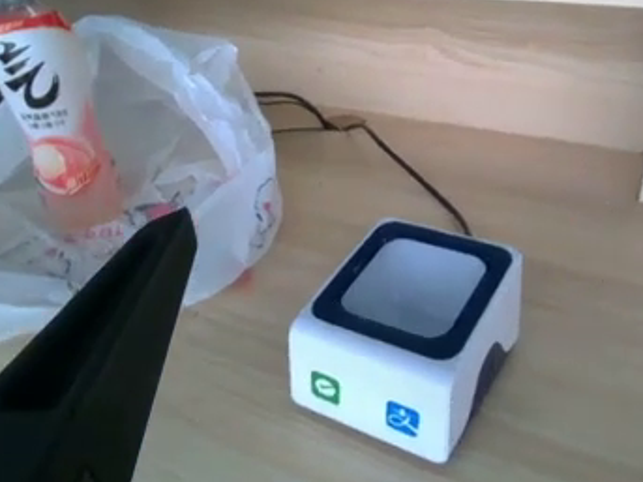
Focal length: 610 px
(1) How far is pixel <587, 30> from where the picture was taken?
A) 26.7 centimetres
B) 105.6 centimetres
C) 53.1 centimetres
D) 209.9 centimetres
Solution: C) 53.1 centimetres
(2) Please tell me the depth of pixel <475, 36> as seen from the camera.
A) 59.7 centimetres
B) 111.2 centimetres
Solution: A) 59.7 centimetres
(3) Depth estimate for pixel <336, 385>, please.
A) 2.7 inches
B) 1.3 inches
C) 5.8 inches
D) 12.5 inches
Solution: D) 12.5 inches
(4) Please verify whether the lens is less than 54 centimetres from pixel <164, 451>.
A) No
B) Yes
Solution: B) Yes
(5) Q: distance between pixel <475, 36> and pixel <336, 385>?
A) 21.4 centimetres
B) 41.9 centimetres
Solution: B) 41.9 centimetres
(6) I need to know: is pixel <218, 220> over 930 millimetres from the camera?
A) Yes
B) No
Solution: B) No
